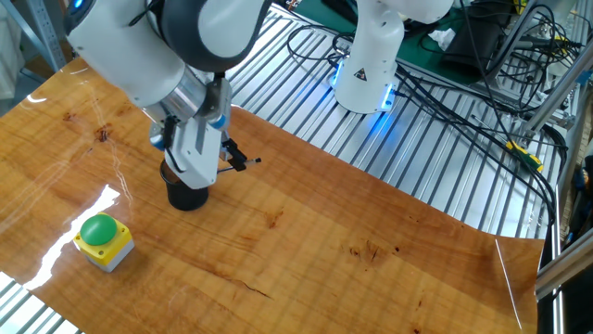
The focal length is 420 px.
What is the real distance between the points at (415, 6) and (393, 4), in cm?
5.6
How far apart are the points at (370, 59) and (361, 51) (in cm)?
2.8
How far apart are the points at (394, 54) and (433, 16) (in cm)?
16.8
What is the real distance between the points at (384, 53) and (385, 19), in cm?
7.4
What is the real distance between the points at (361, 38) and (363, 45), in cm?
1.8
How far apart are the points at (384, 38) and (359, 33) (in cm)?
6.1
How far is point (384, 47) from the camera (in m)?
0.969
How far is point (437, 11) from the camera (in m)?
0.835
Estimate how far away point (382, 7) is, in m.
0.946
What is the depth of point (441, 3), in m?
0.824
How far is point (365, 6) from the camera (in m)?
0.930
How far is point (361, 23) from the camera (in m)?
0.961
